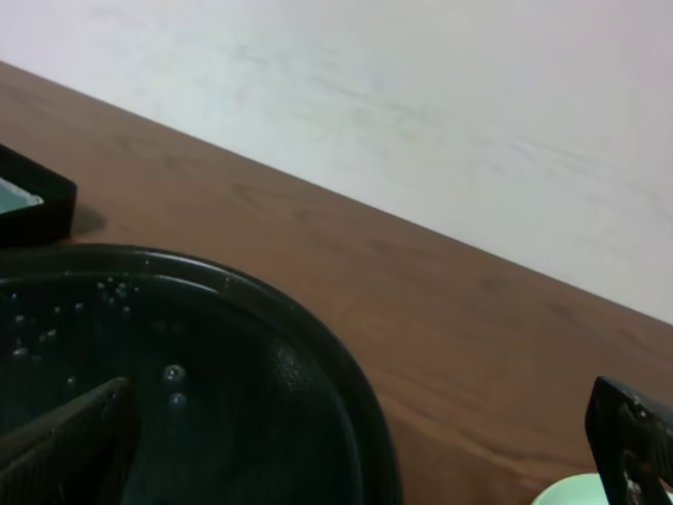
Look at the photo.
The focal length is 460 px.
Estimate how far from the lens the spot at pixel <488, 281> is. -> 54.3 cm
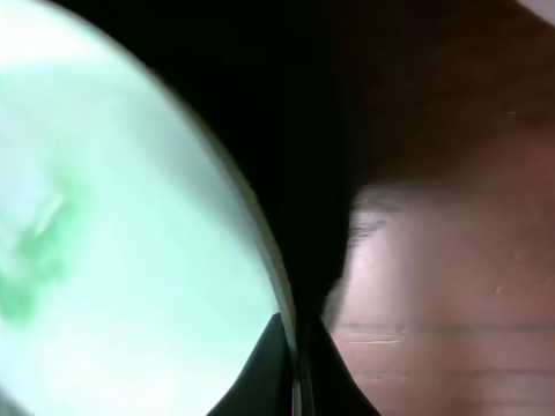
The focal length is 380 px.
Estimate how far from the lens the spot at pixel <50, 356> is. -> 15.6 cm
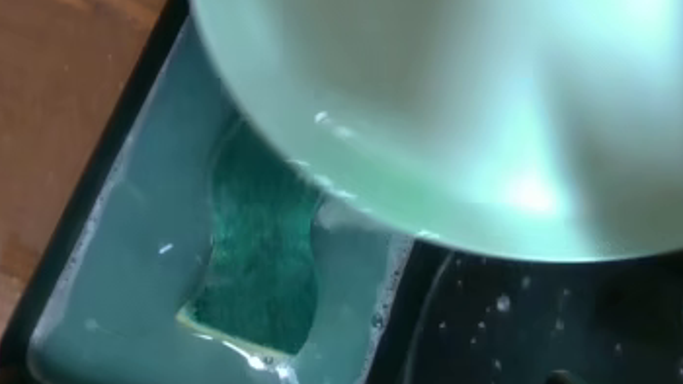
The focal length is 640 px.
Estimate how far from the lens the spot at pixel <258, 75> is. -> 20.0 cm
